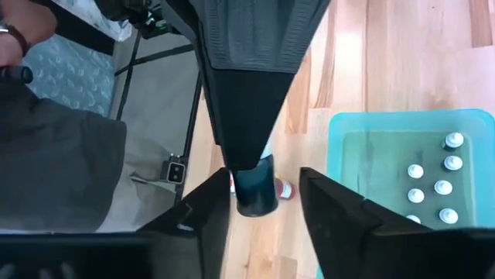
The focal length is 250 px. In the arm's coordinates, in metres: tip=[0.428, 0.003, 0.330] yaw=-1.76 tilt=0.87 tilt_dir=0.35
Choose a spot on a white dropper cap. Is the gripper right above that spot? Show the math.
White dropper cap: at (414, 194)
Where the gripper would land: (270, 180)
Offset right in the image ≈ 0.063 m
Offset up in the image ≈ 0.023 m, after correcting for the viewing angle (in raw pixels, the point is below the landing spot)
Image right, in the arm's axes = (cos(yaw), sin(yaw)) = (cos(-1.76), sin(-1.76)) = (-0.188, -0.982)
Image up, in the arm's axes = (-sin(yaw), cos(yaw)) = (0.982, -0.188)
Move = offset right × image right + offset up × image up = 0.063 × (-0.188, -0.982) + 0.023 × (0.982, -0.188) = (0.011, -0.066) m
Goal = tip + move = (0.428, 0.003) + (0.011, -0.066) = (0.439, -0.063) m
Length of the move = √(0.011² + (-0.066)²) = 0.067 m
Lined up (within 0.02 m)? 0.067 ≥ 0.02, so no
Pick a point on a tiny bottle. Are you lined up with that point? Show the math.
Tiny bottle: at (454, 139)
Where the gripper would land: (270, 180)
Offset right in the image ≈ 0.119 m
Offset up in the image ≈ 0.088 m
Image right, in the arm's axes = (cos(yaw), sin(yaw)) = (cos(-1.76), sin(-1.76)) = (-0.188, -0.982)
Image up, in the arm's axes = (-sin(yaw), cos(yaw)) = (0.982, -0.188)
Move = offset right × image right + offset up × image up = 0.119 × (-0.188, -0.982) + 0.088 × (0.982, -0.188) = (0.064, -0.133) m
Goal = tip + move = (0.428, 0.003) + (0.064, -0.133) = (0.492, -0.130) m
Length of the move = √(0.064² + (-0.133)²) = 0.148 m
Lined up (within 0.02 m)? 0.148 ≥ 0.02, so no
